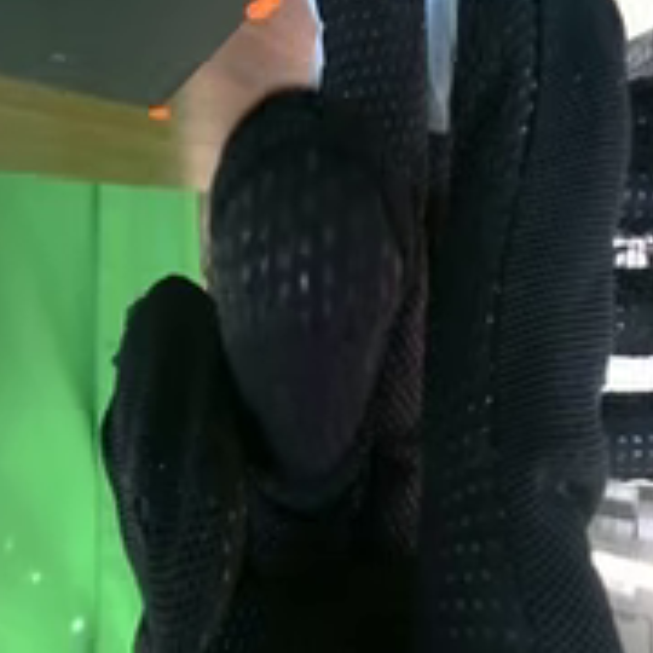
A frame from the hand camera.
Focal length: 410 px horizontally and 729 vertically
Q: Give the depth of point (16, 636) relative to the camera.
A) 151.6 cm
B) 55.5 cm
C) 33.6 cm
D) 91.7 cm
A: D
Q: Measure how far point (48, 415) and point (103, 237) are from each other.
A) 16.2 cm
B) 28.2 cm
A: B
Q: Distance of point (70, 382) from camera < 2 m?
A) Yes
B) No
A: A
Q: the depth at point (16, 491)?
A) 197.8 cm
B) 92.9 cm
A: B
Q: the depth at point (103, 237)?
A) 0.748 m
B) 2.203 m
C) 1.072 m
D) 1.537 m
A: C
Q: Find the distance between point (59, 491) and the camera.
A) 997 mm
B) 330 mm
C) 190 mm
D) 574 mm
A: A
